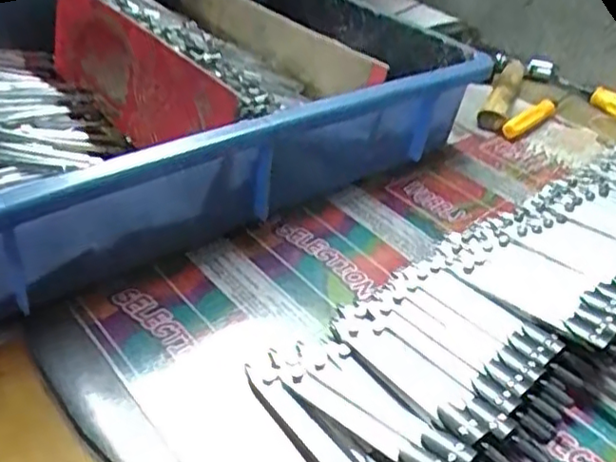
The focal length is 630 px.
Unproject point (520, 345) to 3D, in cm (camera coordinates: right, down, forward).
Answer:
(10.8, 5.8, 32.2)

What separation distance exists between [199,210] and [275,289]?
0.063m

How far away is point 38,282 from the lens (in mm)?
321

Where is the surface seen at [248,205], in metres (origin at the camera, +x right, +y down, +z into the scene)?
(-0.037, -0.015, 0.390)

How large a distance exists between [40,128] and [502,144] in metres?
0.356

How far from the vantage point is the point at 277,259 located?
1.286 feet

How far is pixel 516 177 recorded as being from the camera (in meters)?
0.492

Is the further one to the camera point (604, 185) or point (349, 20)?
point (349, 20)

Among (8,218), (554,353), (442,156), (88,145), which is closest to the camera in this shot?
(8,218)

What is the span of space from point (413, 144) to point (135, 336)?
0.816ft

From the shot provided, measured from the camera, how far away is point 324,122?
1.258 feet

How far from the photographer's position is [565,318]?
329 mm

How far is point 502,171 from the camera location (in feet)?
1.622

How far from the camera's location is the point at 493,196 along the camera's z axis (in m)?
0.467

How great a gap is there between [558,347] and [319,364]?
12.3cm

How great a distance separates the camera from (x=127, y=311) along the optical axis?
33.9cm

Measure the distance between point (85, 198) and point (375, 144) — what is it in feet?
0.701

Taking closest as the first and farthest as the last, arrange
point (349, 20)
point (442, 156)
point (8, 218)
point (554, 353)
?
point (8, 218)
point (554, 353)
point (442, 156)
point (349, 20)

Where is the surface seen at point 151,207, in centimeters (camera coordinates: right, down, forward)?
(-8.3, -1.2, 33.6)

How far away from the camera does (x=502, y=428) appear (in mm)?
277

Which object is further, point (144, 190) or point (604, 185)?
point (604, 185)

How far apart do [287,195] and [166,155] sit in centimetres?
10.1

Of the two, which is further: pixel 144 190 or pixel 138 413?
pixel 144 190
